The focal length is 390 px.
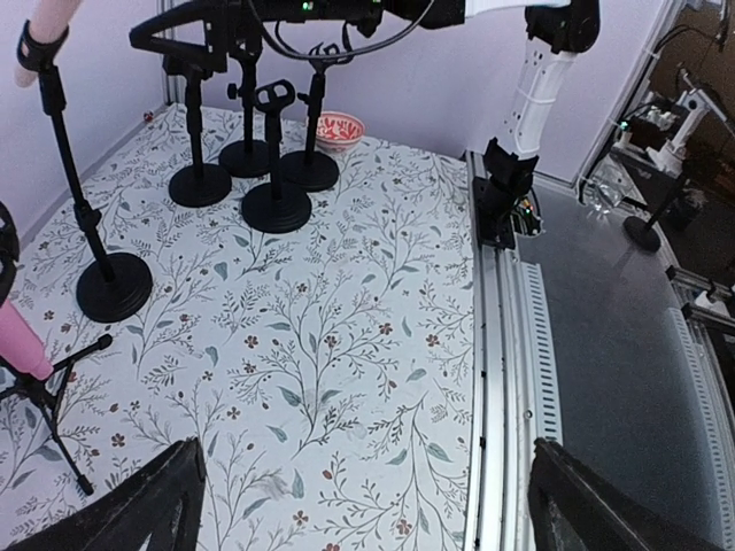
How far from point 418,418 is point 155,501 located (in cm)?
38.8

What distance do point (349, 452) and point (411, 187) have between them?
489mm

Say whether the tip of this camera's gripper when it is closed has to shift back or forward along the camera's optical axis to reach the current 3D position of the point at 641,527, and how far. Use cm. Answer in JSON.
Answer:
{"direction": "back", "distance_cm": 4.5}

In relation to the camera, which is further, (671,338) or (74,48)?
(671,338)

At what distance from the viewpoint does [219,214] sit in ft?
1.910

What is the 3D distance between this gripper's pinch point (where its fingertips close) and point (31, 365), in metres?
0.278

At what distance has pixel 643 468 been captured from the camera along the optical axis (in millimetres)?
400

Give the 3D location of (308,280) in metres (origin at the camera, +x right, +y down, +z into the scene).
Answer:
(-0.075, 0.014, 0.526)

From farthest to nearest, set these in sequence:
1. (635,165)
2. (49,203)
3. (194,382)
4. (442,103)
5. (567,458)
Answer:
1. (635,165)
2. (442,103)
3. (49,203)
4. (194,382)
5. (567,458)

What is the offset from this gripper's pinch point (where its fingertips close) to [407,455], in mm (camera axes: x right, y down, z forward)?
(46, 148, 296)

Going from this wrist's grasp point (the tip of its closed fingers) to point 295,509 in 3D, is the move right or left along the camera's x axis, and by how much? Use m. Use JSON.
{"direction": "left", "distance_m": 0.067}

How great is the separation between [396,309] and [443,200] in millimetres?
280

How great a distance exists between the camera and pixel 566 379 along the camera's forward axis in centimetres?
48.4

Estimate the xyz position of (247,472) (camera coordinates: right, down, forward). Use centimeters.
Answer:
(-11.8, 20.4, 34.8)

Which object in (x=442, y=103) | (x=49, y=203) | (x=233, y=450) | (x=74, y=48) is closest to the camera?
(x=233, y=450)

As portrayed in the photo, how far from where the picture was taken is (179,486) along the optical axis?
0.079 meters

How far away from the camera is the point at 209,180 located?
0.612 m

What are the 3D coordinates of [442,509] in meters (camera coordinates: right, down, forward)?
(0.082, 0.250, 0.353)

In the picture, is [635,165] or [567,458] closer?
[567,458]

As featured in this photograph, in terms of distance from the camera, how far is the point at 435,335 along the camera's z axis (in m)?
0.500

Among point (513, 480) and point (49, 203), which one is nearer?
point (513, 480)

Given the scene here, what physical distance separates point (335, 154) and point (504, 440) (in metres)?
0.583

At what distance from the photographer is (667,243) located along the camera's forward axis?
794 millimetres

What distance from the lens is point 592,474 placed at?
0.069m

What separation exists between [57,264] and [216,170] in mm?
310

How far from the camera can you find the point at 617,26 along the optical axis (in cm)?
56.0

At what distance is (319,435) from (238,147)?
0.536 meters
